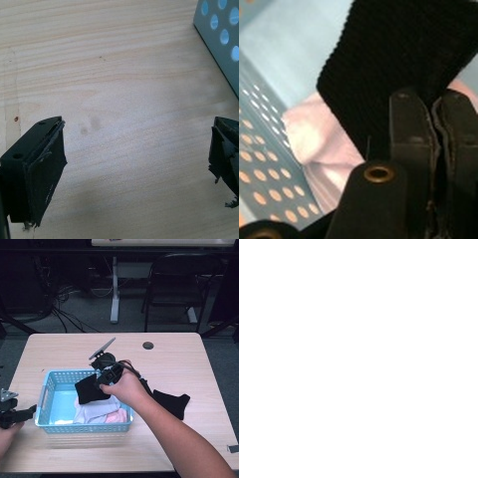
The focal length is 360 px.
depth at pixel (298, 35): 28.4 cm
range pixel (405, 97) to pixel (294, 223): 13.1 cm
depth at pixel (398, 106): 9.4 cm
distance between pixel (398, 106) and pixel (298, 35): 20.7 cm
